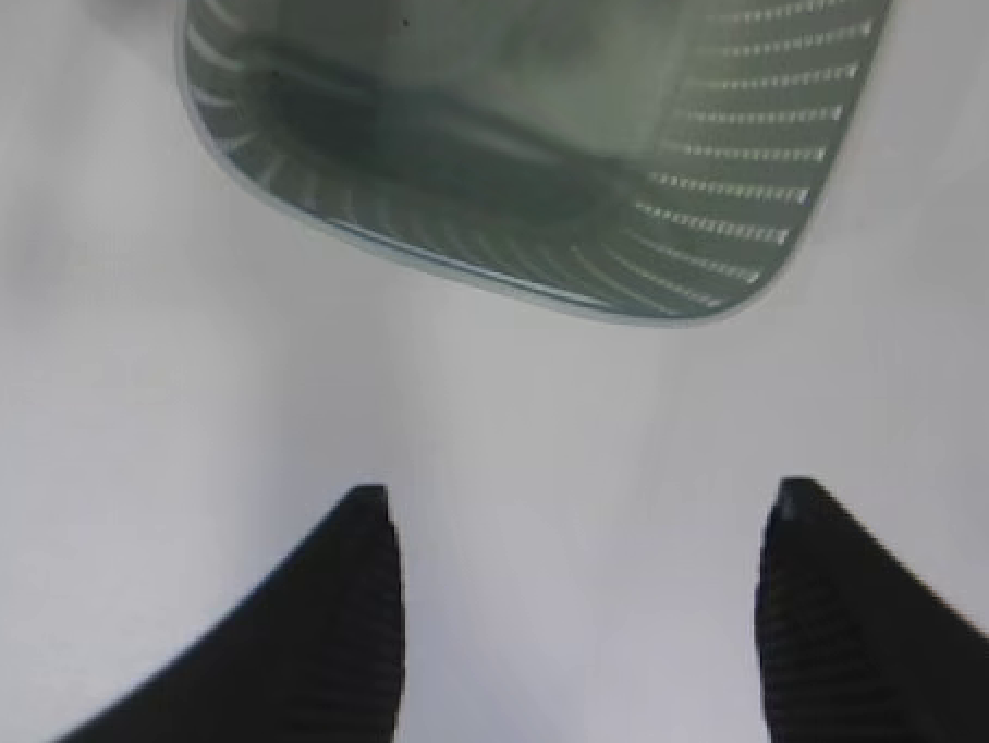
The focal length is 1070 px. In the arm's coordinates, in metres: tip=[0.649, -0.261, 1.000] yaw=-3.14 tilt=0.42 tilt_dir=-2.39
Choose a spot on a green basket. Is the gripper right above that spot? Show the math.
Green basket: at (802, 68)
Spot straight below the gripper: (346, 275)
Gap right in the picture: about 0.115 m
Gap up in the picture: about 0.059 m
Picture right, in the arm's axes = (cos(yaw), sin(yaw)) = (cos(-3.14), sin(-3.14)) = (-1.000, -0.002)
Picture up, in the arm's axes = (-sin(yaw), cos(yaw)) = (0.002, -1.000)
Move = gap right * picture right + gap up * picture up = 0.115 * (-1.000, -0.002) + 0.059 * (0.002, -1.000) = (-0.115, -0.059) m
Goal = tip + move = (0.649, -0.261) + (-0.115, -0.059) = (0.534, -0.320) m
Distance to move = sqrt((-0.115)^2 + (-0.059)^2) = 0.129 m
Lined up (within 0.02 m)? 0.129 >= 0.02, so no
